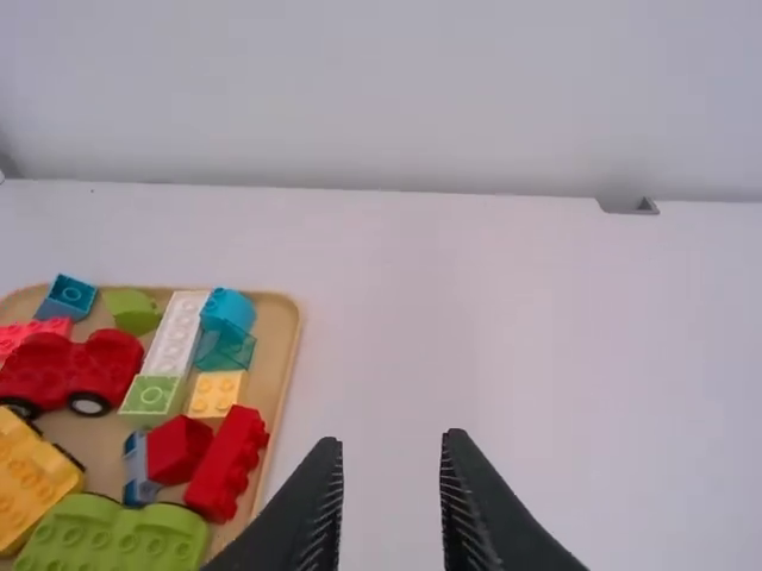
- Based on this photo, does the end effector appear left of the light green block at 155,397? Yes or no?
= No
- As pictured, are the gripper fingers to the right or the left of the red block at 179,443?
= right
- Based on the image, should the gripper go right or left to steer clear of the pale yellow block at 220,389?
= right
